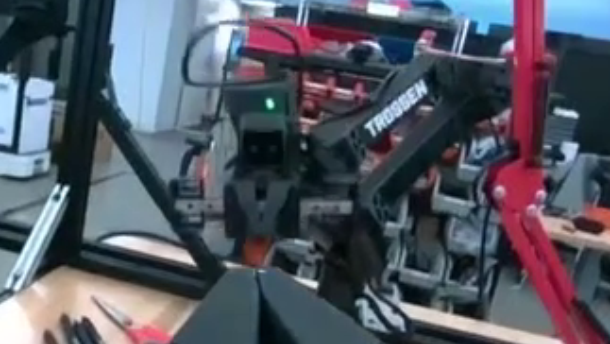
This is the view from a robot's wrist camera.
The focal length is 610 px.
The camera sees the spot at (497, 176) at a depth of 21.0 in.
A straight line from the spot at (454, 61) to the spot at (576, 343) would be 13.1 in long.
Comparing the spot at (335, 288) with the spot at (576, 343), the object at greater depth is the spot at (335, 288).
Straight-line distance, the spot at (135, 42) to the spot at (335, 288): 177.4 in.
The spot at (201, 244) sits 29.7 in from the camera.
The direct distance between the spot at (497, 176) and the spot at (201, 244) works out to 14.5 in.
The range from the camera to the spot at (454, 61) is 29.9 in.
